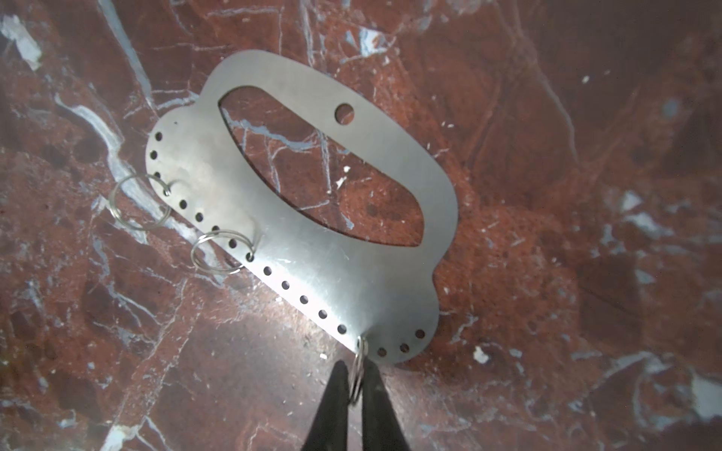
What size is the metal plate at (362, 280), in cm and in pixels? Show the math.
Physical span ~ 12.9 cm
Edges: (199, 97), (433, 285)
Span in the image = sqrt((433 - 199)**2 + (285 - 97)**2) = 300 px
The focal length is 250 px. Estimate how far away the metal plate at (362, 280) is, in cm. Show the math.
Depth = focal length * physical span / span in the image = 250 * 12.9 / 300 = 10.8 cm
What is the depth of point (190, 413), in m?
0.129
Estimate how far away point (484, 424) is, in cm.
10.2
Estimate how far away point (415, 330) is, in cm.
10.5
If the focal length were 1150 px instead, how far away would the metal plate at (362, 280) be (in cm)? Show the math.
Depth = focal length * physical span / span in the image = 1150 * 12.9 / 300 = 49.5 cm
